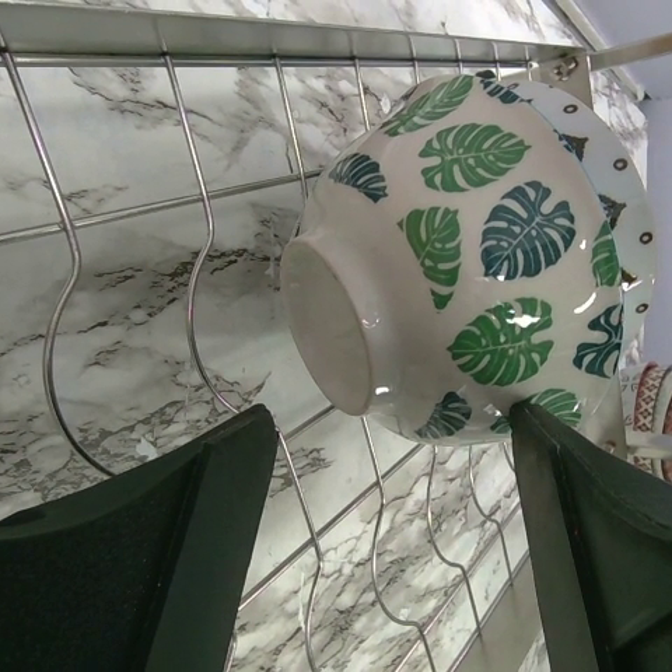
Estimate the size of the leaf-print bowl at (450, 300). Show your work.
Actual span: about 10.9 cm
Edge pixels: (418, 86), (476, 441)
Span in the image = sqrt((476 - 418)^2 + (441 - 86)^2) = 360 px
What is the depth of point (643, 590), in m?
0.066
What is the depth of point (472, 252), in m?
0.132
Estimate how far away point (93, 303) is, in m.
0.176
